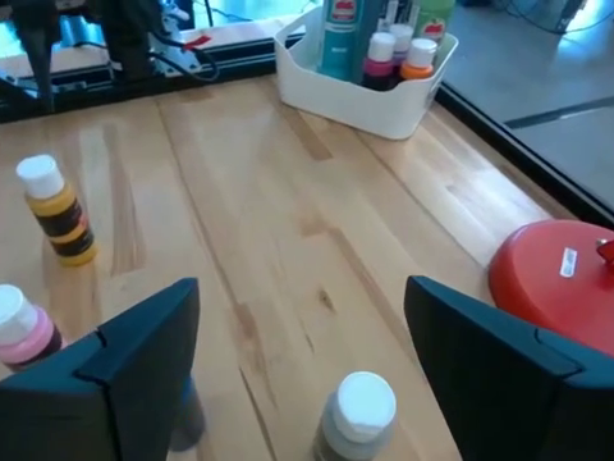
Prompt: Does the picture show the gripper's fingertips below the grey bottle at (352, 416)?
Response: No

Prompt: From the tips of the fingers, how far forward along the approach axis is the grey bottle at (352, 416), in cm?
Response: About 4.6 cm

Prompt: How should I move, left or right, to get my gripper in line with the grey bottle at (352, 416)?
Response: Right

